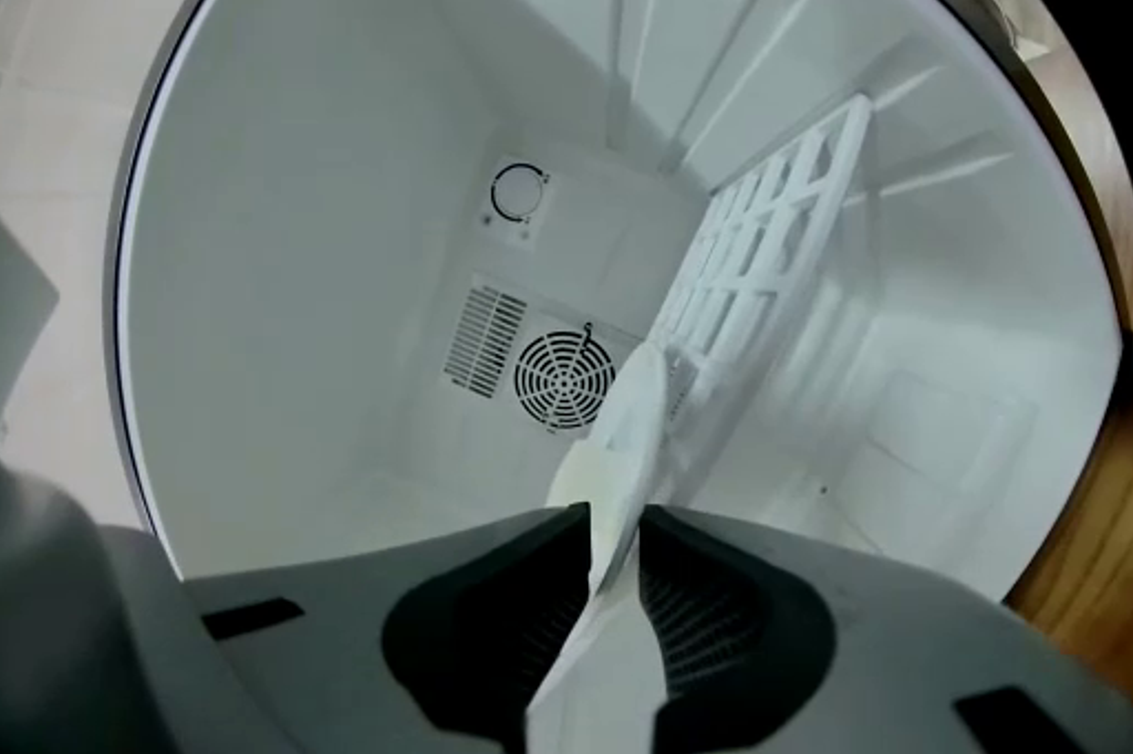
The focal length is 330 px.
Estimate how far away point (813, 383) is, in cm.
24.9
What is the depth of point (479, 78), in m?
0.179
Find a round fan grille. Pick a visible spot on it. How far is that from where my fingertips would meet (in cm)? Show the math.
Where the fingertips would meet: at (583, 492), depth ≈ 10.7 cm
Round fan grille: at (563, 370), depth ≈ 26.2 cm
Forward = object depth - fingertip depth = 26.2 - 10.7 = 15.5 cm
Right of the fingertips ≈ -2.6 cm
Down from the fingertips ≈ -2.5 cm
Total distance = √(forward² + right² + down²) = √(15.5² + (-2.6)² + (-2.5)²) = 15.9 cm
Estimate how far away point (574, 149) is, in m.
0.238
